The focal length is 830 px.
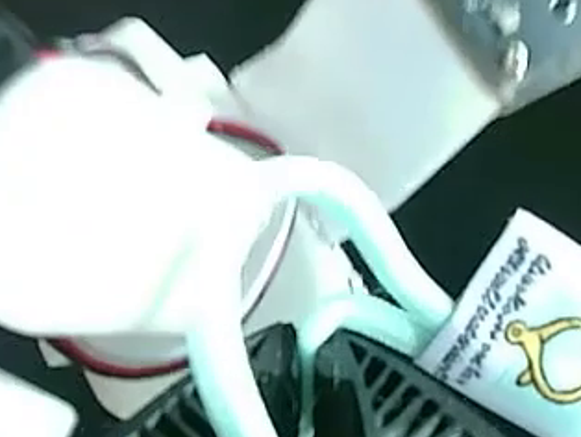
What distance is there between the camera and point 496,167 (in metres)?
0.408

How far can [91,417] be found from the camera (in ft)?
1.120

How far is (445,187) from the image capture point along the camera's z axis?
0.401 metres

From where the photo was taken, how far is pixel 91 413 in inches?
13.46

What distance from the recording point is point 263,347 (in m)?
0.133

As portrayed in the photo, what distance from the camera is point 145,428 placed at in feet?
0.359

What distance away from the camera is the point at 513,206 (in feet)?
1.301

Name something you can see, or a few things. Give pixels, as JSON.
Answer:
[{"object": "white tag", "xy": [543, 323]}]

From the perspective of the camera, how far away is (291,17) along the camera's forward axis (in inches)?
18.03
